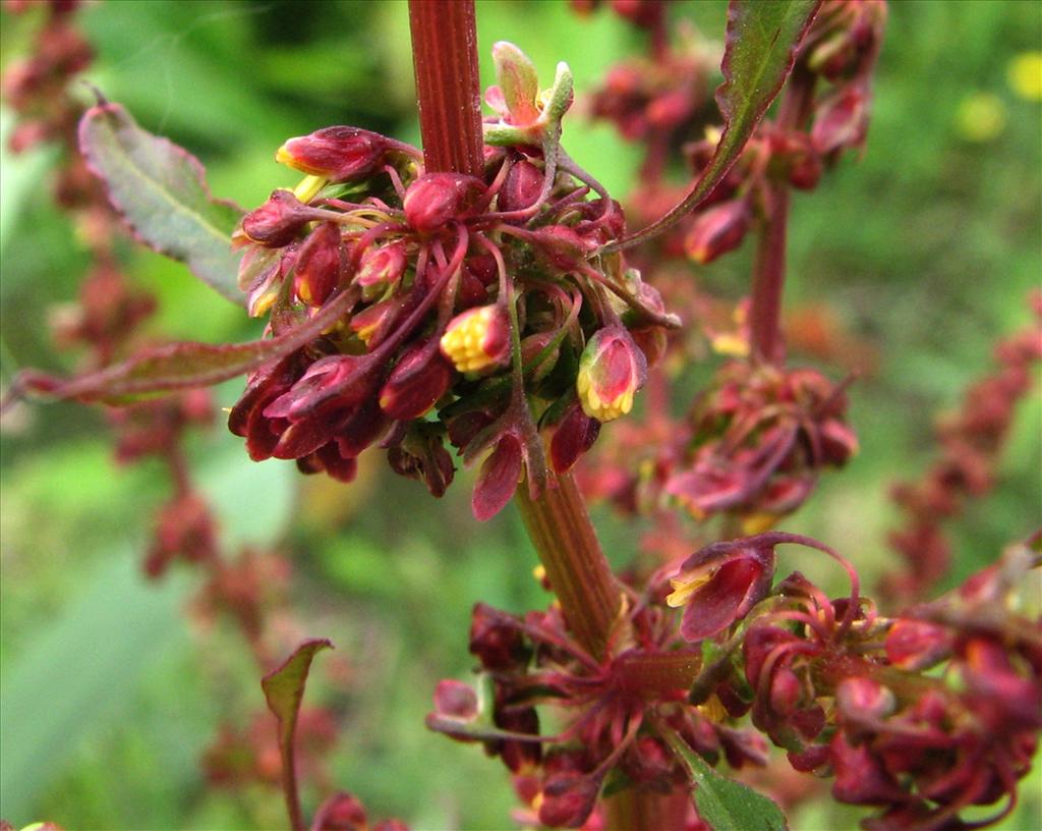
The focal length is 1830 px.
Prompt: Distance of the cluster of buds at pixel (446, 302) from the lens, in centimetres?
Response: 6.7 centimetres

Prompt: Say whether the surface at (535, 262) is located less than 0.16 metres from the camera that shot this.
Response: Yes

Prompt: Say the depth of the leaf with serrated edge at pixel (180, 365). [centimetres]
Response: 6.1 centimetres

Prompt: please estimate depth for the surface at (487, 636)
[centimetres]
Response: 8.0 centimetres

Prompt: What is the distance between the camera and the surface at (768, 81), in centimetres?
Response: 6.7 centimetres

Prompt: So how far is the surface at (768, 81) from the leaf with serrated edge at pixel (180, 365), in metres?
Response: 0.024 metres

